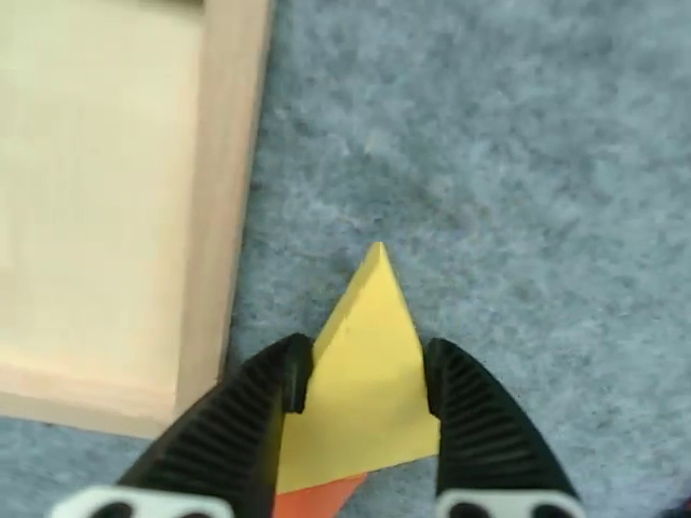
Does the spot at <136, 67> lie farther from the camera than the spot at <310, 447>? Reply YES or NO.
NO
Estimate the real-world distance between the spot at <235, 157> and the spot at <353, 413>. Roughly is fine.
65 millimetres
Please tell me whether the spot at <512, 477> or the spot at <4, 221> is farther from the camera.
the spot at <4, 221>
Could you estimate how far the spot at <361, 338> is from the camera? Roughly is fine.
108 millimetres
What's the distance from my viewpoint to the spot at <235, 157>? Roughly is fine.
91 millimetres
